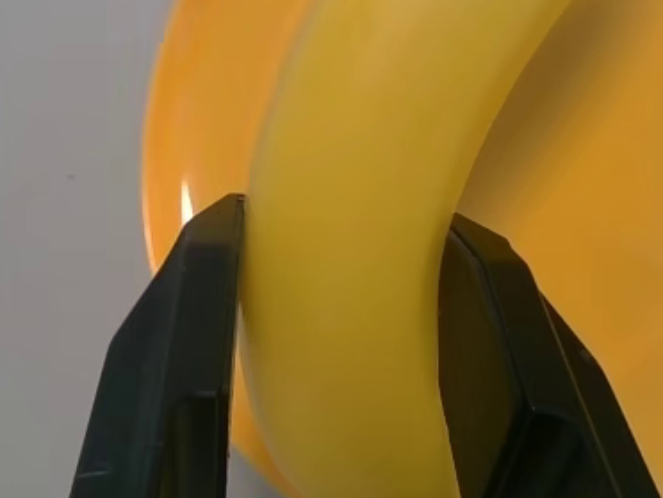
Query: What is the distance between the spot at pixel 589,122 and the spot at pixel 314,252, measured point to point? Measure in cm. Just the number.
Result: 8.1
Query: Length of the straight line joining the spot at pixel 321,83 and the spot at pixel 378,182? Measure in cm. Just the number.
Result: 1.7
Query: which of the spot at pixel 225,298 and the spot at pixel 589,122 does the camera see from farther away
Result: spot at pixel 589,122
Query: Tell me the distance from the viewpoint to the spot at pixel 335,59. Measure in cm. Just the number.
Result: 10.2
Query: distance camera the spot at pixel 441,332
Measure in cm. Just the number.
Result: 11.1
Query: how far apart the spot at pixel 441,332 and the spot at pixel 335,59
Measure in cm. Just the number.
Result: 4.5
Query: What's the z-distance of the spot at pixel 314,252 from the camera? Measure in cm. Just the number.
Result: 10.6
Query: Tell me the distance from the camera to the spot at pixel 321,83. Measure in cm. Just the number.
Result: 10.3
